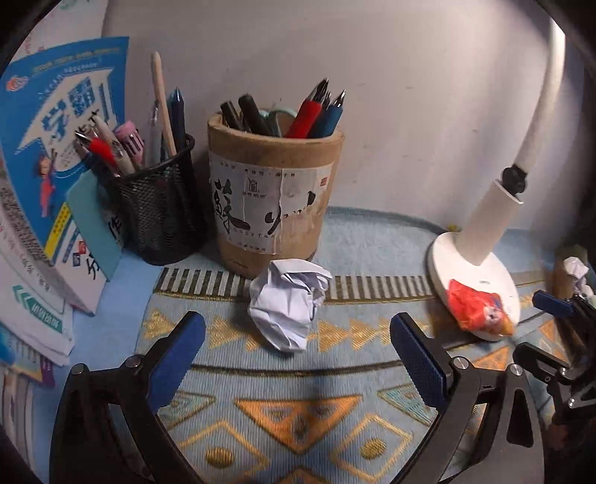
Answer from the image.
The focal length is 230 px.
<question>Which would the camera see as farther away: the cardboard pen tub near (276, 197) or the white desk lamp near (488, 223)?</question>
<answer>The white desk lamp</answer>
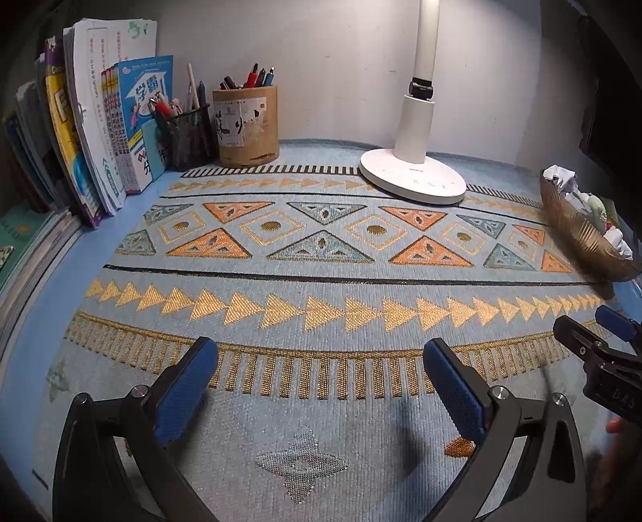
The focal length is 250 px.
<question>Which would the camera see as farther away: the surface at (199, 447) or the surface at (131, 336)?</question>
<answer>The surface at (131, 336)</answer>
